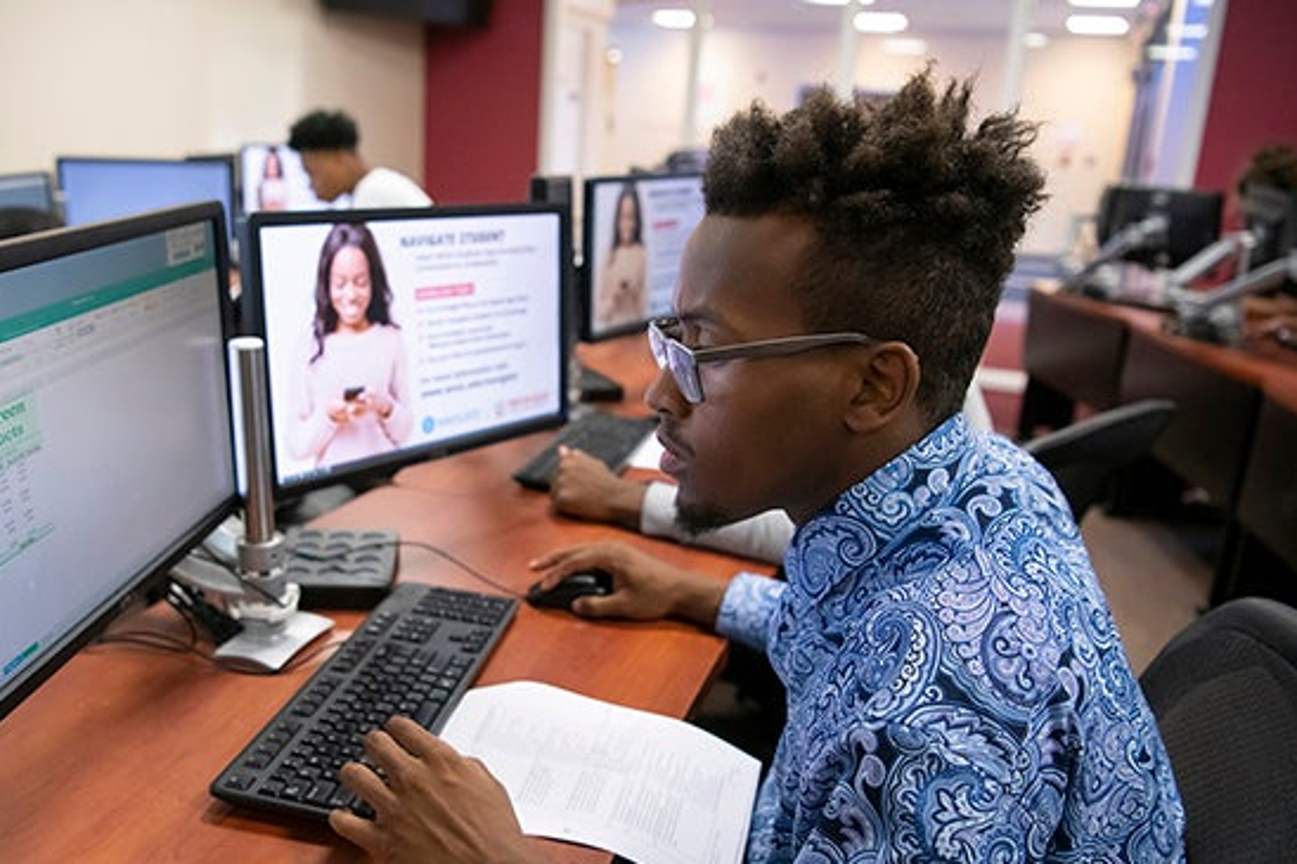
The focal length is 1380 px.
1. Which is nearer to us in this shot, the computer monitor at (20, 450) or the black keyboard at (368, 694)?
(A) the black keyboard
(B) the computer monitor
B
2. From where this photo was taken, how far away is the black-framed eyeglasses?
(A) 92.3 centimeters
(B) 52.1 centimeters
A
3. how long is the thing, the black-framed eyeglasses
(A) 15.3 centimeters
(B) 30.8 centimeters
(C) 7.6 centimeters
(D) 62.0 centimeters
A
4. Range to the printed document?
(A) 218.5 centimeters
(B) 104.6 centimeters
B
